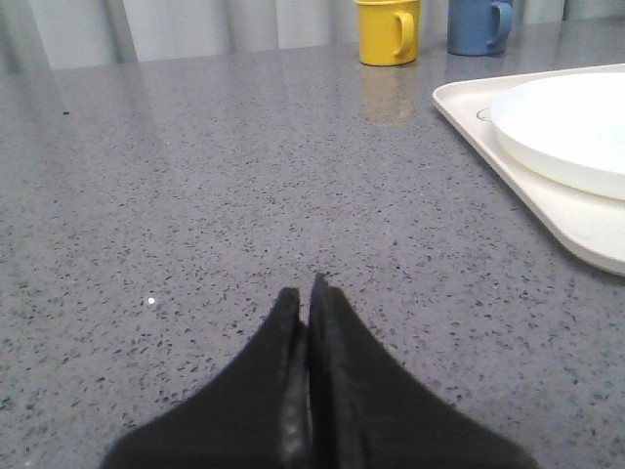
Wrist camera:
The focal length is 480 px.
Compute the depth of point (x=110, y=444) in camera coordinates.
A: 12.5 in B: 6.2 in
B
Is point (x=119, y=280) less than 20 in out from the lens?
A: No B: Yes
B
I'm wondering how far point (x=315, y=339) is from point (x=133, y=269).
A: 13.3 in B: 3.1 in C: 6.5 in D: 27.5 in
C
